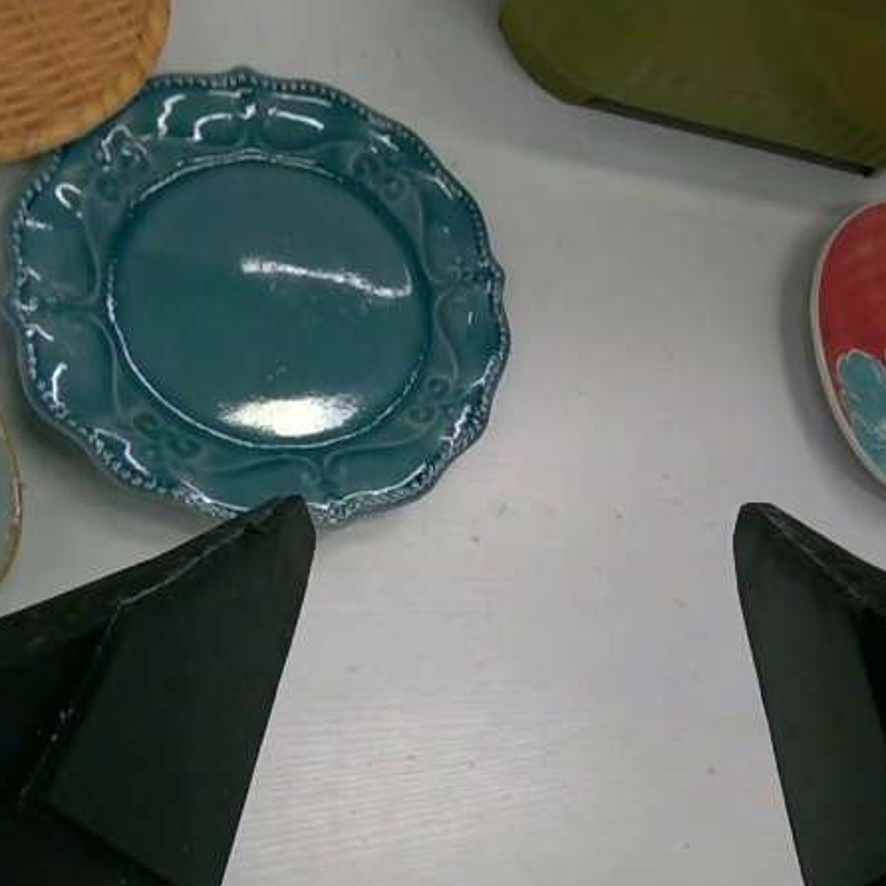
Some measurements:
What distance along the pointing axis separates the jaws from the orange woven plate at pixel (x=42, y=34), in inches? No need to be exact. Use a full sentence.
The fingertips would draw even with the orange woven plate at pixel (x=42, y=34) after a forward move of 9 inches.
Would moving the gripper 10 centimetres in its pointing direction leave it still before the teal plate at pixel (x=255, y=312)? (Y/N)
Y
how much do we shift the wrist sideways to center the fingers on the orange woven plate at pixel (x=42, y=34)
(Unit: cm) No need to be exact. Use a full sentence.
The left-right offset of the orange woven plate at pixel (x=42, y=34) with respect to the end effector is 20 centimetres left.
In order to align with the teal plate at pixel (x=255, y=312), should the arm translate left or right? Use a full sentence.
Relative to the end effector, the teal plate at pixel (x=255, y=312) falls on the left.
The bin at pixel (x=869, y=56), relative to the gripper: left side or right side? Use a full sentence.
To reach the bin at pixel (x=869, y=56), the hand has to go right.
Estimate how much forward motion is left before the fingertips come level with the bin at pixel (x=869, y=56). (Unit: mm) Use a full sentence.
Ignoring sideways offset, the bin at pixel (x=869, y=56) is ahead of the fingertips along the tool axis by 315 millimetres.
